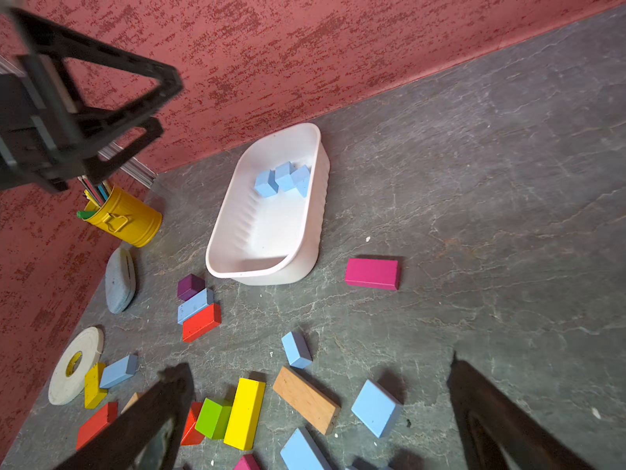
The long blue block: nearer than 30 in to the end effector's fingertips? yes
